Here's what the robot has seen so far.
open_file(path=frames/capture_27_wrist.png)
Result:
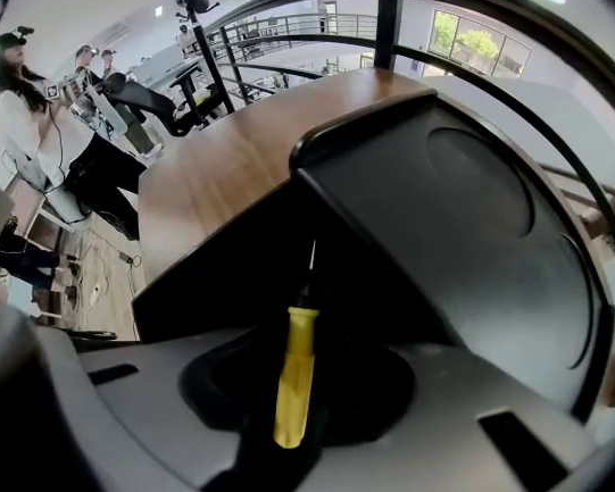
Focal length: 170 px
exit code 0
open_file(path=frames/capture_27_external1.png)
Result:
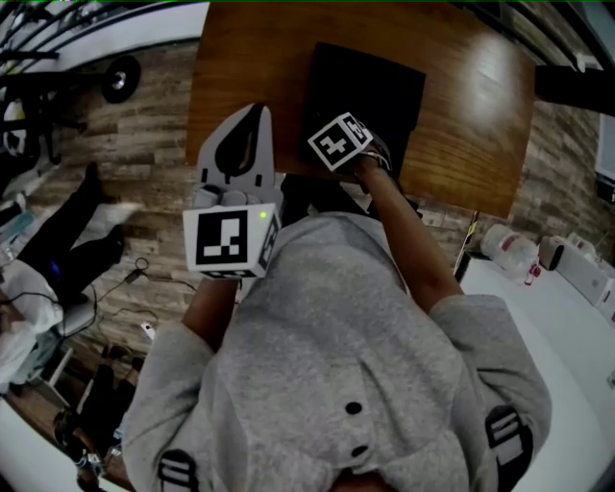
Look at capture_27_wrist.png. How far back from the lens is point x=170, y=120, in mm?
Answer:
The depth is 1027 mm.
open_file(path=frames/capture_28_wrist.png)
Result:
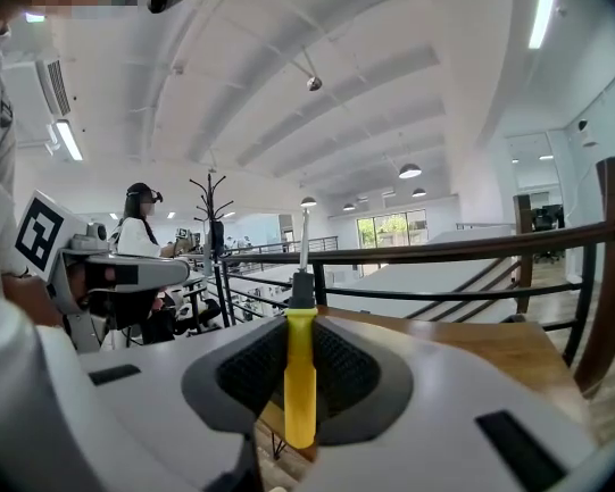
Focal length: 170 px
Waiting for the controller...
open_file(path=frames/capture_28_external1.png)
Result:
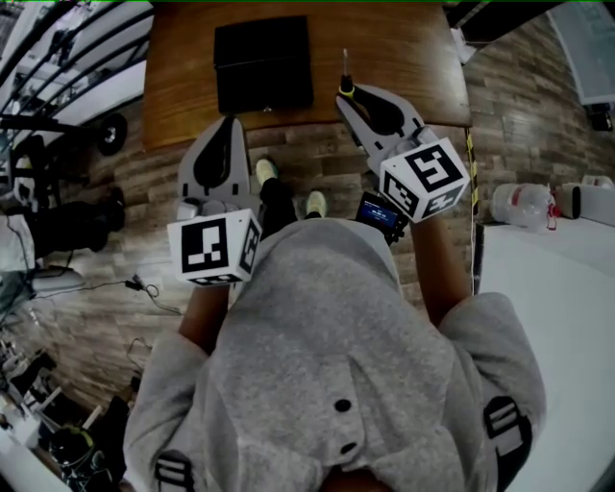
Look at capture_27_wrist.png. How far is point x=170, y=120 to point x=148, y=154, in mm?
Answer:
I'd say 1191 mm.
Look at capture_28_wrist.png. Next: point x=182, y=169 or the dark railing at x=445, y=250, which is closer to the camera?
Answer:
The dark railing at x=445, y=250.
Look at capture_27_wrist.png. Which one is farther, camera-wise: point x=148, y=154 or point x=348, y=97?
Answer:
Point x=148, y=154, it's more distant.
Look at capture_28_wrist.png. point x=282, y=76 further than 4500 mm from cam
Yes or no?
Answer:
No
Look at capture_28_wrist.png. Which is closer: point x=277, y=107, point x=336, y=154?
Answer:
Point x=277, y=107 is closer to the camera.
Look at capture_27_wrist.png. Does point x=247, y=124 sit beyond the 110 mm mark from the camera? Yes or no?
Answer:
Yes
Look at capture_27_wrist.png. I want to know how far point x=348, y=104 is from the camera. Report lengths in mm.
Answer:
I'd estimate 224 mm.
